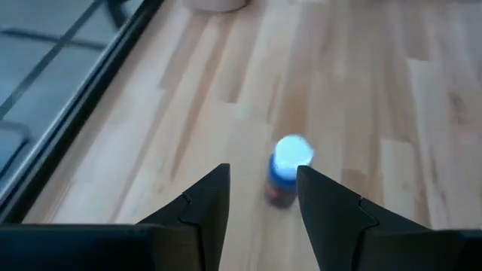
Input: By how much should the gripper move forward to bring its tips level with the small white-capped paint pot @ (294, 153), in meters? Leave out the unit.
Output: 0.06
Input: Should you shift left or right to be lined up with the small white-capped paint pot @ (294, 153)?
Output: right
